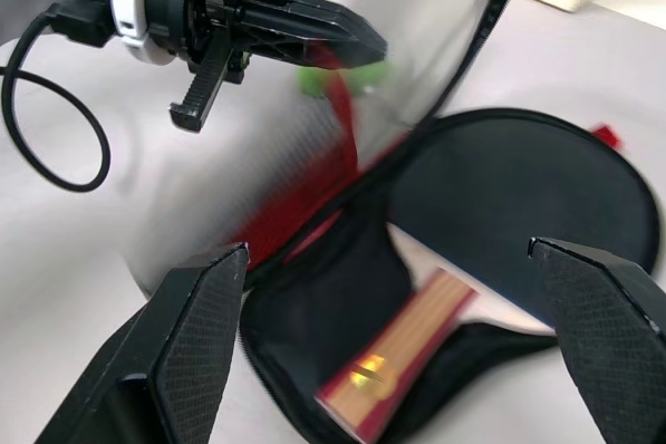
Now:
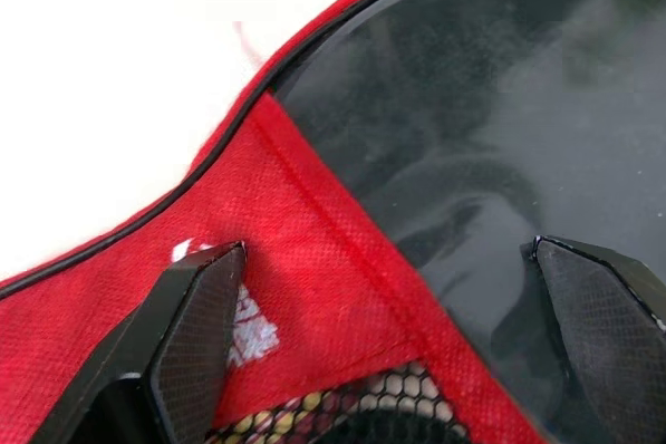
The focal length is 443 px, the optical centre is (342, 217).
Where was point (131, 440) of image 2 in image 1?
on the gripper
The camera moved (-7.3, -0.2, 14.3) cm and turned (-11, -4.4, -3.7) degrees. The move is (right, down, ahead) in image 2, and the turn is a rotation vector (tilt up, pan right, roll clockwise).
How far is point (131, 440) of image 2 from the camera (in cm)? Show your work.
Same point in image 1: it moves with the camera, so can't triangulate
Depth by eye ≈ 6.1 cm
